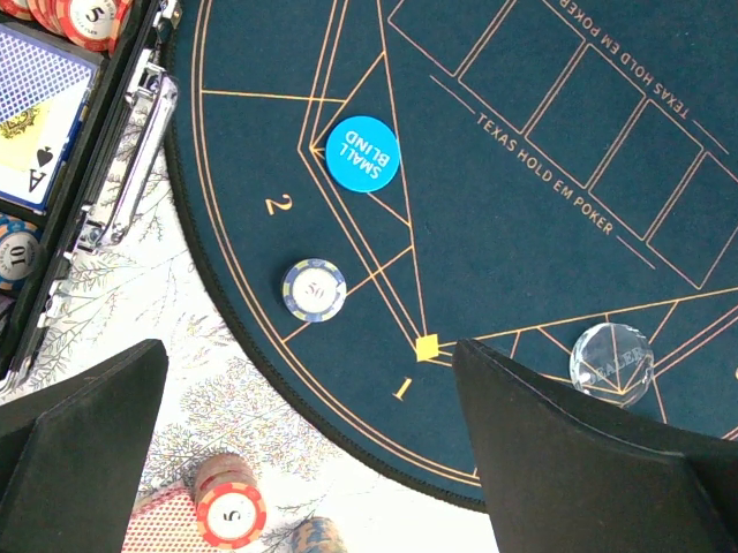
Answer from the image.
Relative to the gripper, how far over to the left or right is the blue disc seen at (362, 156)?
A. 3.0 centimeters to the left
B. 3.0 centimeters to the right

B

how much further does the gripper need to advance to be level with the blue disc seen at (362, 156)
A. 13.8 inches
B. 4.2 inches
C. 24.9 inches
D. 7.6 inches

D

